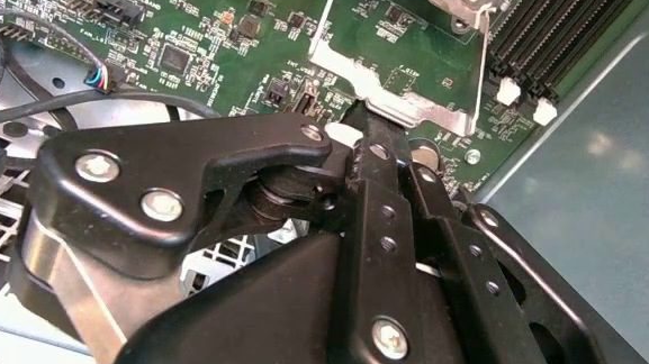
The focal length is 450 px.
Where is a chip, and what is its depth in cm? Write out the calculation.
Pixel: (173, 58)
Endpoints: (161, 54), (187, 65)
Size in the image = √((187 − 161)² + (65 − 54)²) = 28 px
Real size ≈ 1.2 cm
Depth = focal length × real size ÷ size in the image = 450 × 1.2 ÷ 28 = 19.3 cm
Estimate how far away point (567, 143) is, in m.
0.196
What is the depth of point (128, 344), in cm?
5.4
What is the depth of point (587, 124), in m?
0.189
